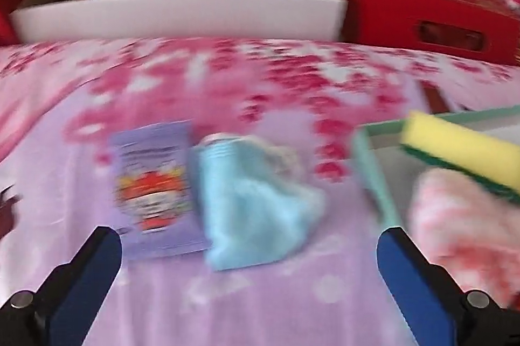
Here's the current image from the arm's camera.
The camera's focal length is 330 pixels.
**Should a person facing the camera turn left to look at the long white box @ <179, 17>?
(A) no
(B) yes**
(A) no

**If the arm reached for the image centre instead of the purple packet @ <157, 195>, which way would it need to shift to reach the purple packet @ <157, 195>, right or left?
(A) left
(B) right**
(A) left

